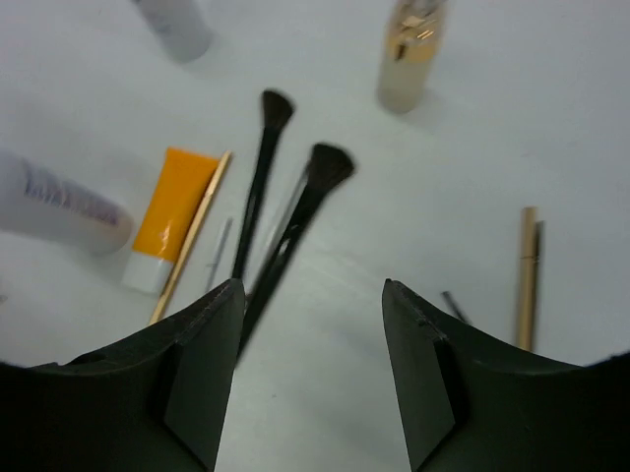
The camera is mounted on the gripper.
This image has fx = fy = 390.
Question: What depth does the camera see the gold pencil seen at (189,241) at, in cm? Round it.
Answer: Estimated at 31 cm.

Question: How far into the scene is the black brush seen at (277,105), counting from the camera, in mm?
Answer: Maybe 333 mm.

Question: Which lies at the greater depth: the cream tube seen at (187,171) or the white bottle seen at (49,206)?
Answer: It's the cream tube.

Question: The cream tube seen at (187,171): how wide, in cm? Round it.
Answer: Approximately 4 cm.

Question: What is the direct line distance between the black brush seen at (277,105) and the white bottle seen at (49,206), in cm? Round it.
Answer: It comes to 19 cm.

